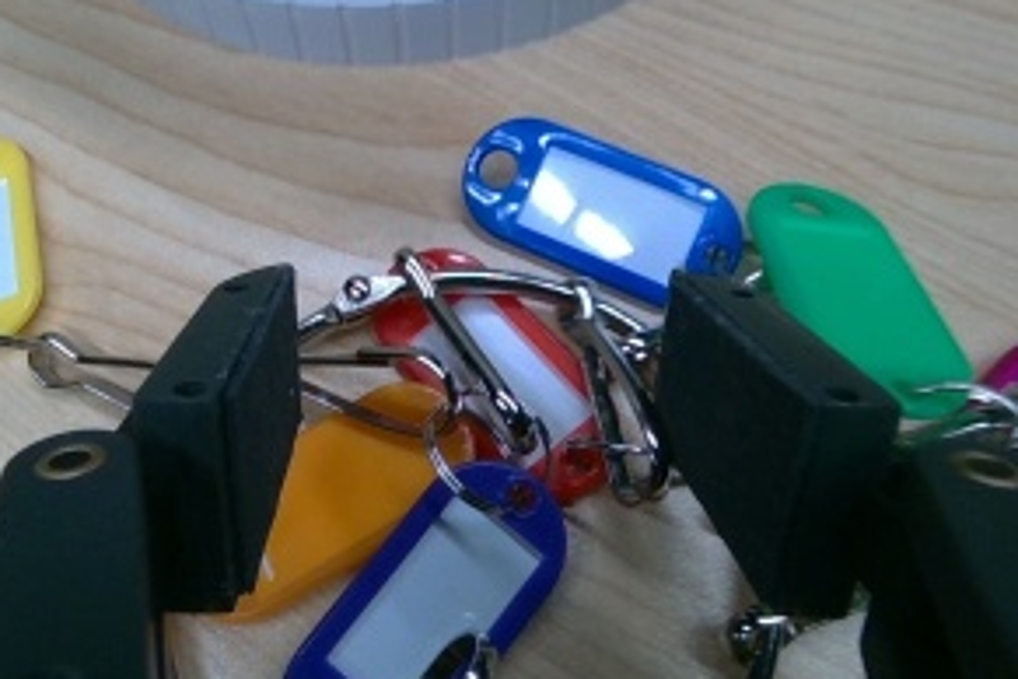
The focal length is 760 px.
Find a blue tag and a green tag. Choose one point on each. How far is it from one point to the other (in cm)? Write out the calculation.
Blue tag: at (449, 593), depth ≈ 10.2 cm
Green tag: at (844, 285), depth ≈ 10.8 cm
Difference across the image ≈ 7.0 cm
Depth difference = 10.8 - 10.2 = 0.6 cm
Distance = sqrt(difference across the image^2 + depth difference^2) = sqrt(7.0^2 + 0.6^2) = 7.0 cm
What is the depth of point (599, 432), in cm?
11.3
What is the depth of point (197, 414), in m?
0.07
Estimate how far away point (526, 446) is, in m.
0.11
